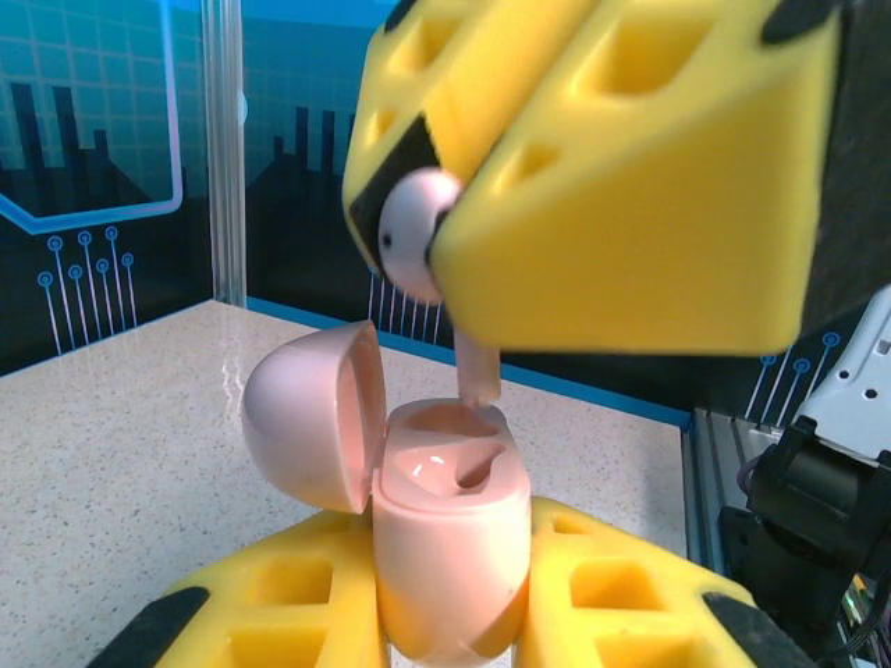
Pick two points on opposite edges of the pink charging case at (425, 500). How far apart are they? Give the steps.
Physical span ≈ 4.4 cm
Edge pixels: (301, 338), (520, 623)
Span in the image = √((520 − 301)² + (623 − 338)²) = 359 px
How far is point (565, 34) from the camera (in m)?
0.077
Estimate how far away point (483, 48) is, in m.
0.070
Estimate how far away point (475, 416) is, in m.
0.080
